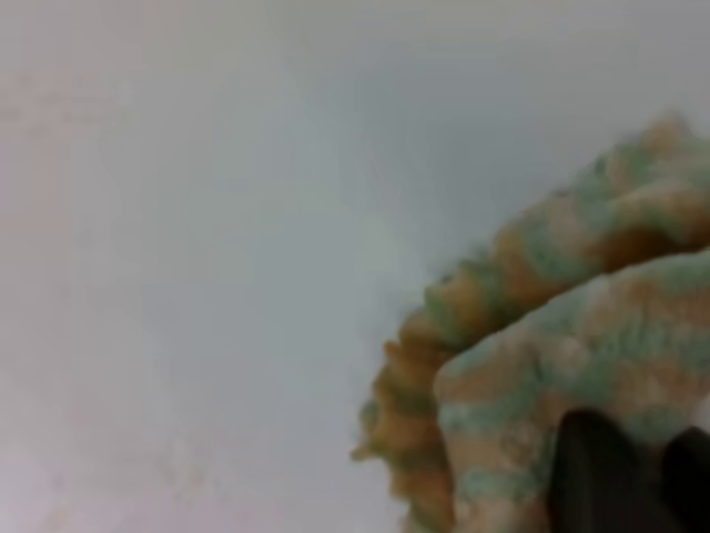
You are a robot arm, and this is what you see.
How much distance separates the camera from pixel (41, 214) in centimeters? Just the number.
20.1
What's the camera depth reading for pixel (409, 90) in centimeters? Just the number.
22.1
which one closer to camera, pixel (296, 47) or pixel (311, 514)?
pixel (311, 514)
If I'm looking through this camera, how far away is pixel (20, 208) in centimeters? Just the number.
20.1
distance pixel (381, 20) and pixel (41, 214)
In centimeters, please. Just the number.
15.2
